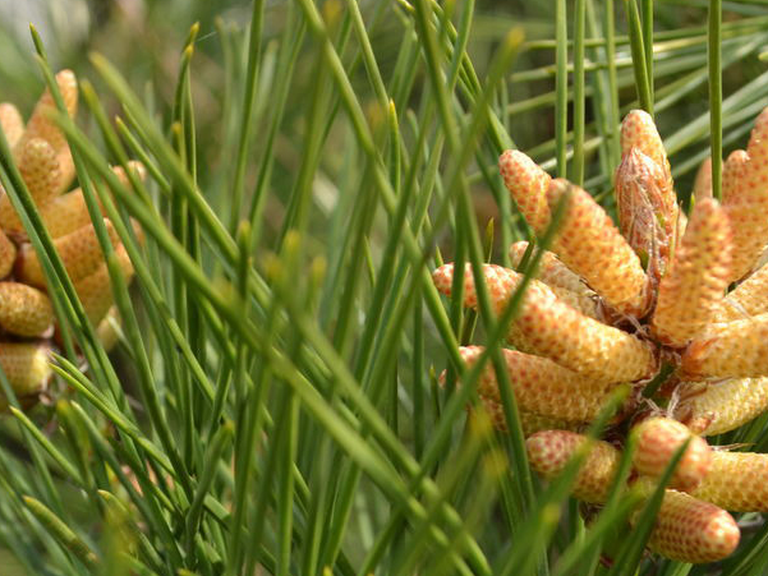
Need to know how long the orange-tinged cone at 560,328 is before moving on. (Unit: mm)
around 21 mm
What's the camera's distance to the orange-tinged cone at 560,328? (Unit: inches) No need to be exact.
around 6 in
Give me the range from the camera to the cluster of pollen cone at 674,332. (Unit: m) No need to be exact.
around 0.16 m
